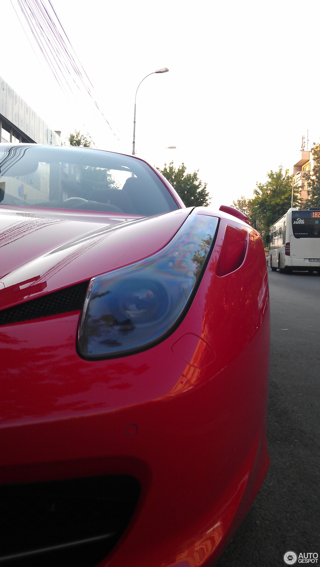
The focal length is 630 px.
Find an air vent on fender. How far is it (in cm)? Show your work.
Pixel: (232, 250)
Opposite edges: (224, 275), (239, 228)
Size in the image = √((239 − 224)² + (275 − 228)²) = 49 px
Real size ≈ 20.0 cm
Distance from the camera = focal length × real size ÷ size in the image = 630 × 20.0 ÷ 49 = 257.1 cm
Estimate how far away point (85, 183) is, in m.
2.90
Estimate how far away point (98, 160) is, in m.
2.93
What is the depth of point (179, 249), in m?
2.57
